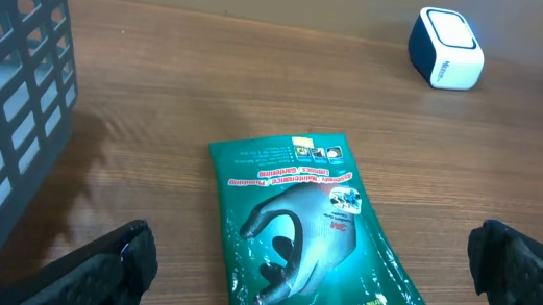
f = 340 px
Operator: how far do the fingers have to go forward to get to the grey plastic basket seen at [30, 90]
A. 14cm B. 24cm
Robot: A
Operator: how far do the fingers have to go forward to get to the package seen at [309, 253]
A. 7cm B. 11cm C. 18cm D. 4cm
Robot: B
Operator: what in-plane offset gets the end effector aligned with the package seen at [309, 253] in the wrist cam view
A. left 1cm; up 12cm B. left 1cm; down 12cm
Robot: B
Operator: Lateral offset, tool tip to the grey plastic basket?
A. left 20cm B. right 20cm
Robot: A
